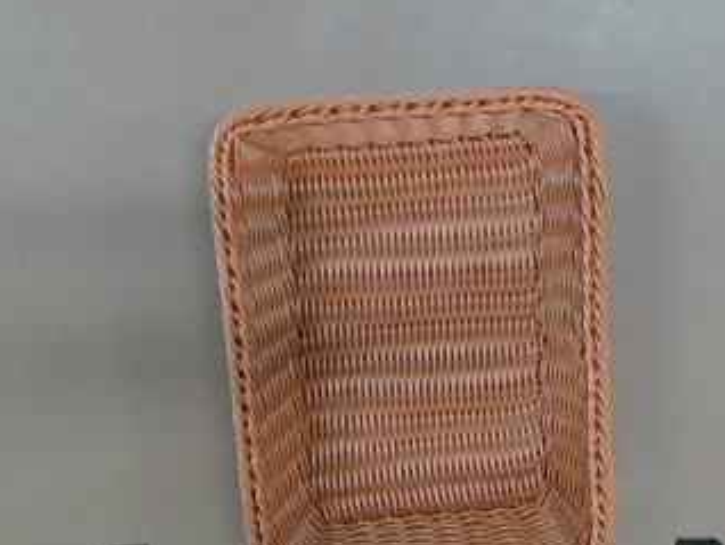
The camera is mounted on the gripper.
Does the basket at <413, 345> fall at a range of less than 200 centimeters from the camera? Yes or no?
Yes.
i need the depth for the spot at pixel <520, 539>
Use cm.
62.4
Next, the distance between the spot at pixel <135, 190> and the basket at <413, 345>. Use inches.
8.7
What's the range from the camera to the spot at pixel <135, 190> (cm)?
63.1
